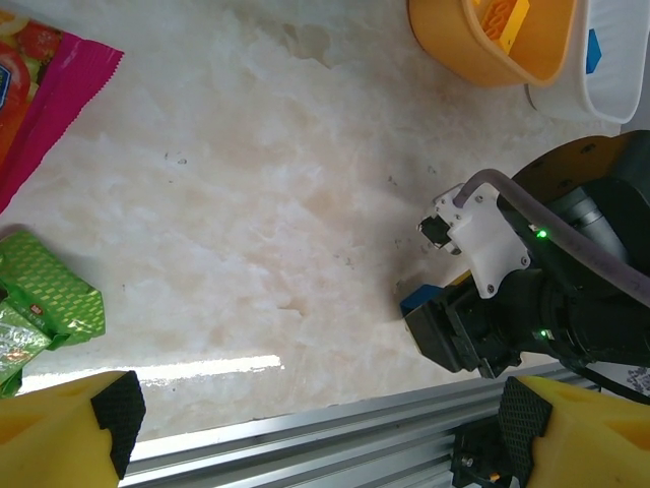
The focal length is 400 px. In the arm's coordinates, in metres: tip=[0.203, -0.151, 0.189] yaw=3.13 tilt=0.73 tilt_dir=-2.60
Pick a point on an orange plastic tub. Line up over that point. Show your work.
Orange plastic tub: pixel (448, 29)
Going straight down, the gripper lands at: (138, 280)
Error right in the picture ≈ 0.218 m
Error up in the picture ≈ 0.182 m
Picture right, in the arm's axes = (cos(yaw), sin(yaw)) = (cos(3.13), sin(3.13)) = (-1.000, 0.012)
Picture up, in the arm's axes = (-sin(yaw), cos(yaw)) = (-0.012, -1.000)
Move = error right · picture right + error up · picture up = 0.218 · (-1.000, 0.012) + 0.182 · (-0.012, -1.000) = (-0.220, -0.179) m
New position = tip + move = (0.203, -0.151) + (-0.220, -0.179) = (-0.017, -0.330) m
Distance to move = √((-0.220)² + (-0.179)²) = 0.284 m
Lined up before the move (within 0.02 m)? 0.284 ≥ 0.02, so no
